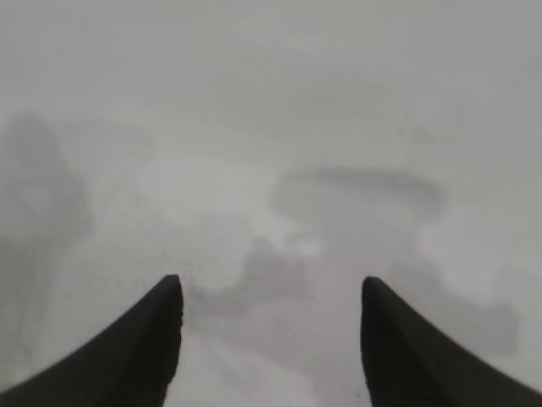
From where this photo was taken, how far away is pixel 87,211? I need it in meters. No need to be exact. 0.28
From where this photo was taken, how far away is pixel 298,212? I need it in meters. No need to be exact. 0.25
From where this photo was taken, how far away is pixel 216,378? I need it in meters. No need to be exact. 0.25
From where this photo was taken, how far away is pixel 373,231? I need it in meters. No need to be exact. 0.24
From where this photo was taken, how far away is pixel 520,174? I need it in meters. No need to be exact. 0.23
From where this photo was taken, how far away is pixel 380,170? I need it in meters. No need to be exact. 0.24
